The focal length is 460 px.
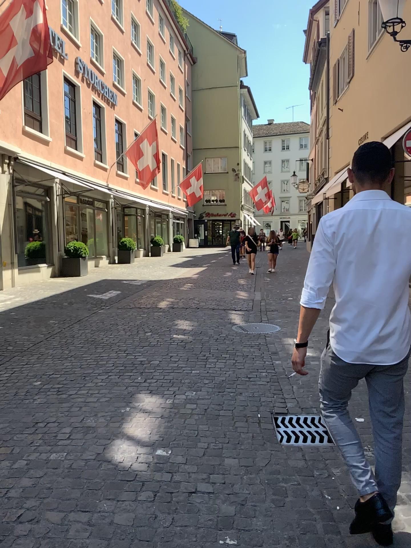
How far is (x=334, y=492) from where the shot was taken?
2.44 meters

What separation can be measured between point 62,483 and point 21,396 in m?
1.63

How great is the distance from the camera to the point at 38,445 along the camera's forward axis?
2992mm

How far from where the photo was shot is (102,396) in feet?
12.7

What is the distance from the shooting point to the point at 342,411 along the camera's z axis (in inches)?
81.8

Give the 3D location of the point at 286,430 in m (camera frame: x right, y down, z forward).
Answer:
(0.57, 1.12, 3.24)

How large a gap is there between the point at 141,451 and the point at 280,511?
983 mm

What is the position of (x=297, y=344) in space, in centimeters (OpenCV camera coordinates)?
(42, 33, 210)

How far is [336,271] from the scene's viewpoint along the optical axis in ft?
6.43

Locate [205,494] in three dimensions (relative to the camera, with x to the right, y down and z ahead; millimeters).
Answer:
(-4, 1164, 2400)

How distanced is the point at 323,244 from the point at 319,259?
0.22 feet

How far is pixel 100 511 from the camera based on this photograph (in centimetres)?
224

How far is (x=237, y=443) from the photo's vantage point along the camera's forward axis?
3.01 metres

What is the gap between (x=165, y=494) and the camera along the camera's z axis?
2395 millimetres

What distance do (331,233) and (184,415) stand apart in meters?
2.11

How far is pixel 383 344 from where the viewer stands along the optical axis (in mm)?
1896

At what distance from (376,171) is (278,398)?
96.2 inches
